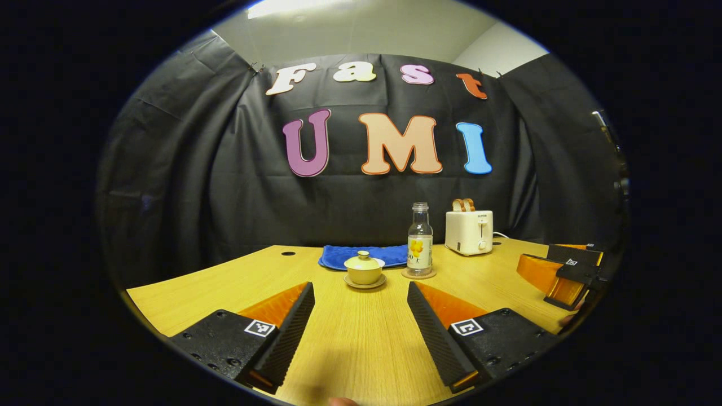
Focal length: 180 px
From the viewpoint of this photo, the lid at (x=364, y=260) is 13.8 in away.
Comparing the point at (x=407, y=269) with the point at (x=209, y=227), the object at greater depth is the point at (x=209, y=227).
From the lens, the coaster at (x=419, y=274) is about 15.2 in away.
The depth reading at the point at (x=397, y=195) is 28.4 in.
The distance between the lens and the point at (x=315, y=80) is 29.1 in.
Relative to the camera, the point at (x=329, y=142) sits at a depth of 28.6 in.
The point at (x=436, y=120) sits 27.4 in from the camera.
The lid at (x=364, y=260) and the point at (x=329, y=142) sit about 23.5 in from each other.
